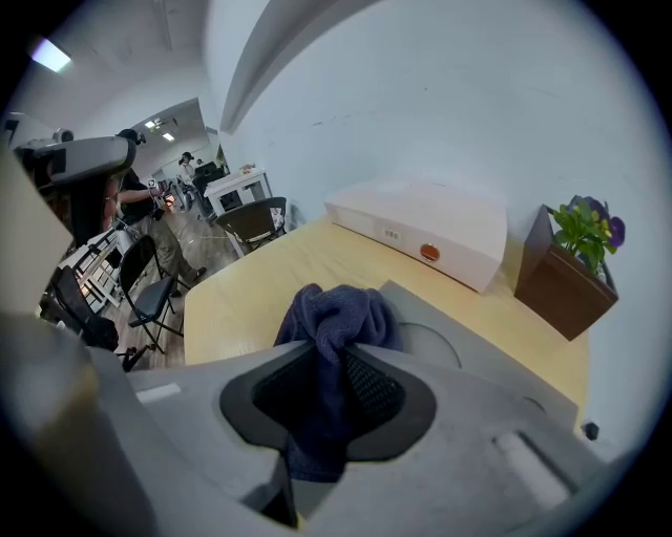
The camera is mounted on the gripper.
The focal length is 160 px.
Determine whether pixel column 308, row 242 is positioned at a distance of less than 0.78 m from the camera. yes
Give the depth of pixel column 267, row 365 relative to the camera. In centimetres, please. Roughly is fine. The camera is separated from pixel column 267, row 365 by 7 cm.
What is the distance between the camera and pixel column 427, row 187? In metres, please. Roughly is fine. Measured from the camera, pixel column 427, row 187 is 0.30 m away.
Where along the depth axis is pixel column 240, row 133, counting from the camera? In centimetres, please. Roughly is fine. Pixel column 240, row 133 appears at a camera distance of 133 cm.
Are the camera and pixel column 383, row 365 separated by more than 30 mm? yes
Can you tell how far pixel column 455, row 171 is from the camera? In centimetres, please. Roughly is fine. Pixel column 455, row 171 has a depth from the camera of 28 cm.
